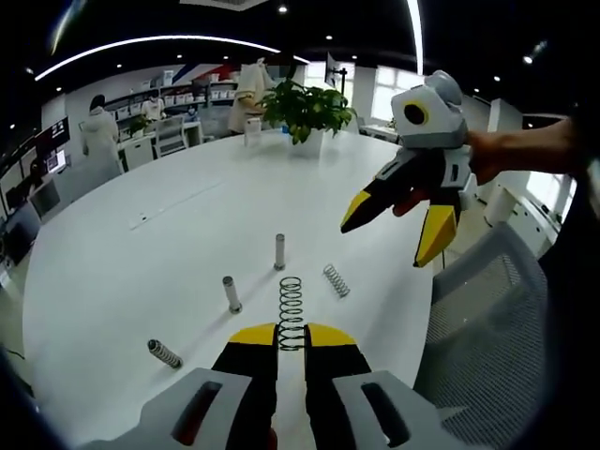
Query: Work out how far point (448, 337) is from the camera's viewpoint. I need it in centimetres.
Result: 19.5 cm
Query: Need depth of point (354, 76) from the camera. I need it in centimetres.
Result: 412.3 cm
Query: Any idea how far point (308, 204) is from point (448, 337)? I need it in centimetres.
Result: 38.7 cm
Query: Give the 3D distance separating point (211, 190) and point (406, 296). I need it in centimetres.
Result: 50.1 cm
